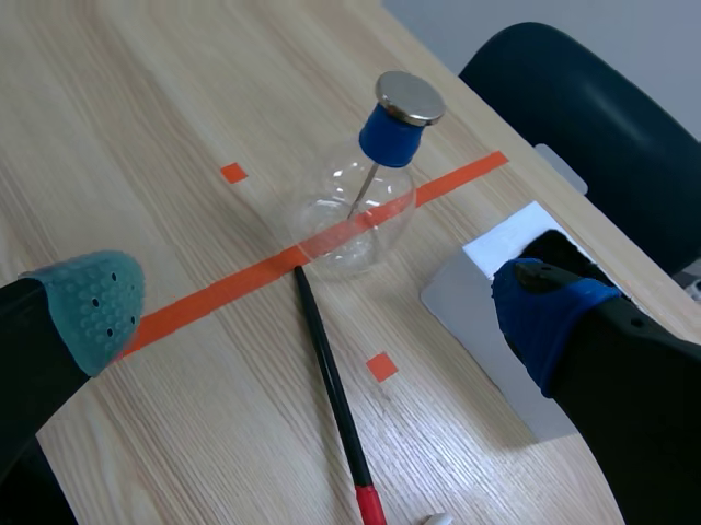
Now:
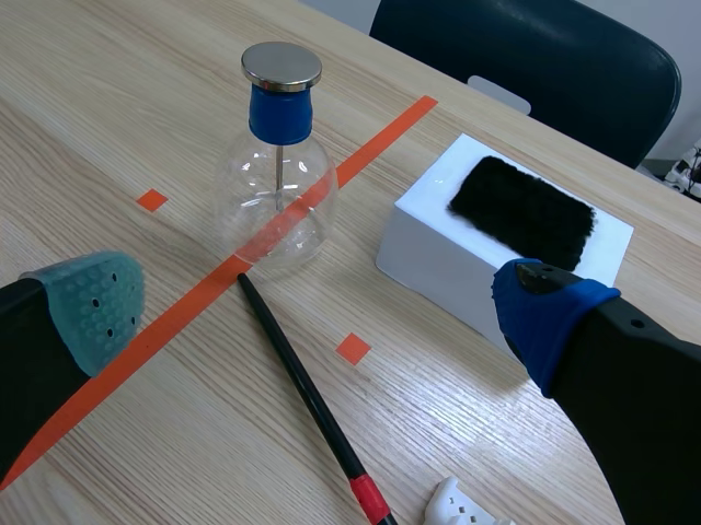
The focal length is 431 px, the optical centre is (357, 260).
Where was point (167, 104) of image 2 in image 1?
[266, 88]
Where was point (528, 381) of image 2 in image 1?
[530, 444]
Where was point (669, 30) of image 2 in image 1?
out of view
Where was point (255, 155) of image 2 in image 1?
[351, 166]
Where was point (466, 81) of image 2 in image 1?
[534, 146]
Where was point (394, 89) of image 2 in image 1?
[472, 136]
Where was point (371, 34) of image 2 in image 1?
[461, 76]
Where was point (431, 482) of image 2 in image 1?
[423, 513]
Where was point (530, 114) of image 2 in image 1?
[586, 195]
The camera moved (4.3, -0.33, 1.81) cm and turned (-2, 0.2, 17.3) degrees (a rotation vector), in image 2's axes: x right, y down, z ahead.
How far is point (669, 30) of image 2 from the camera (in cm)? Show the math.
Match in image 1: out of view, so can't triangulate
Depth by eye ≈ 120.3 cm
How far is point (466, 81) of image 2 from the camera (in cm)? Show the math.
Match in image 1: (534, 146)
Lens distortion: small
With the camera's turn undone = (534, 146) rotated by (2, -0.2, -17.3) degrees = (490, 82)
Disparity in x = 490 - 466 = 24 px
Pixels from centre = 490 - 357 = 133 px
Depth = (focal length · move right - pixels from centre · move ahead) / disparity = (431 · 4.3 - 133 · 1.81) / 24 = (1853.3 - 240.73) / 24 = 1612.57 / 24 = 67.2 cm
